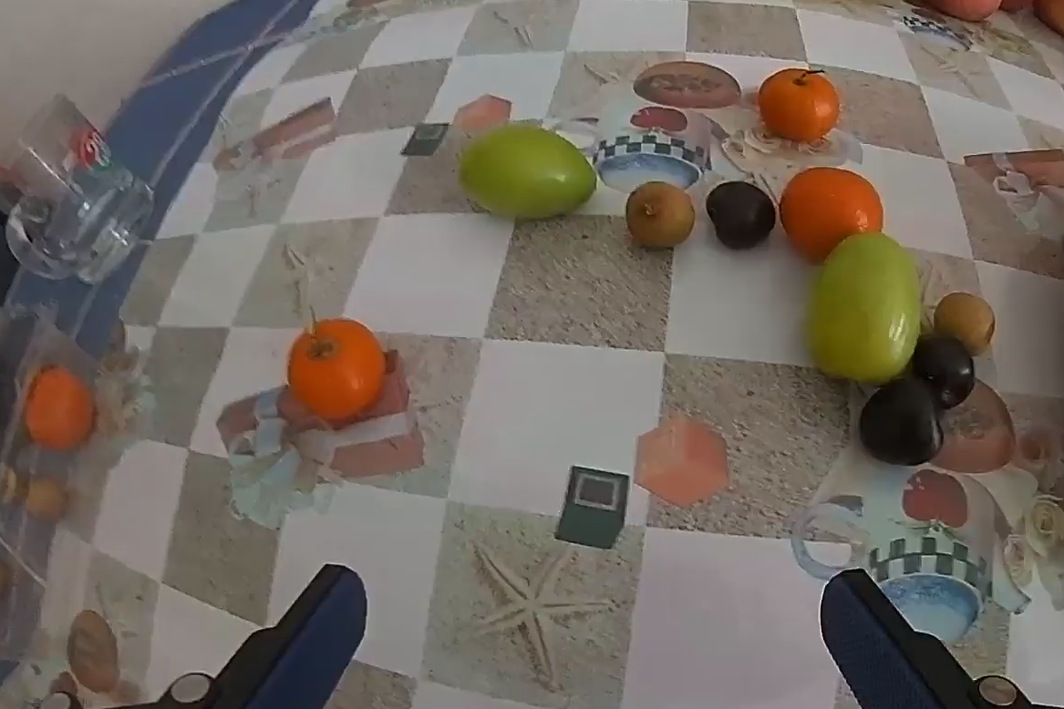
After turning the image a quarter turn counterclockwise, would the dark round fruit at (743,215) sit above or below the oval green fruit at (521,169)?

above

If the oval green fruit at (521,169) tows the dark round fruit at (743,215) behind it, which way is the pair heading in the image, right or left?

left

